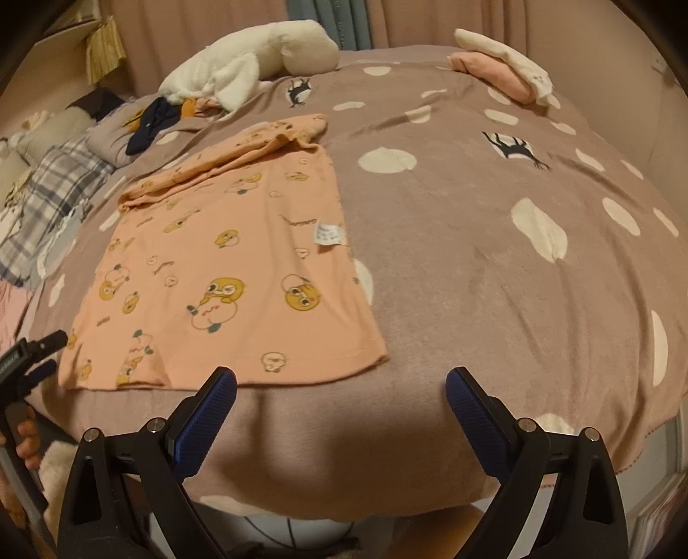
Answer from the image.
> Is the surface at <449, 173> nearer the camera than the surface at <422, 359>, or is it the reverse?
The surface at <422, 359>
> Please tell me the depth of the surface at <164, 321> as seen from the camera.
17.0 cm
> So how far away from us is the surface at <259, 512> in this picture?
9.8 cm
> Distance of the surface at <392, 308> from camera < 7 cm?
No
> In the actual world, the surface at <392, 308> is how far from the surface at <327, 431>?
8.0 cm
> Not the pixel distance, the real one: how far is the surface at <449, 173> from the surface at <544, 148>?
21.9 cm
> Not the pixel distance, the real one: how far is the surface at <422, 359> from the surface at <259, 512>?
12.1 cm
